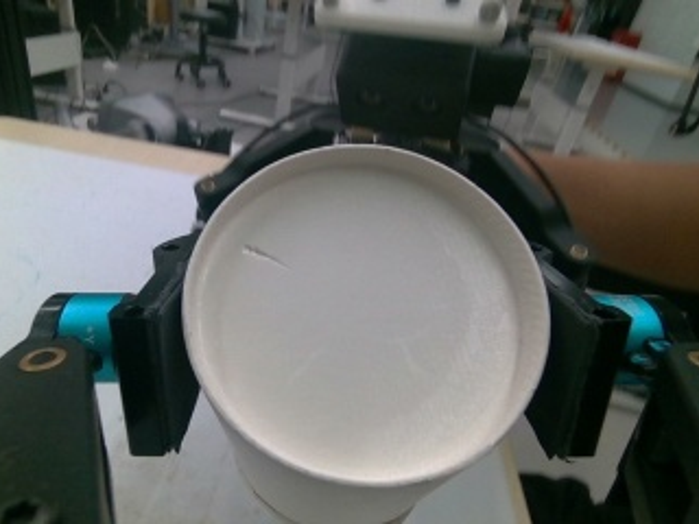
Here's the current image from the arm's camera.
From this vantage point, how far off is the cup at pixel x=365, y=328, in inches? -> Roughly 3.3 inches
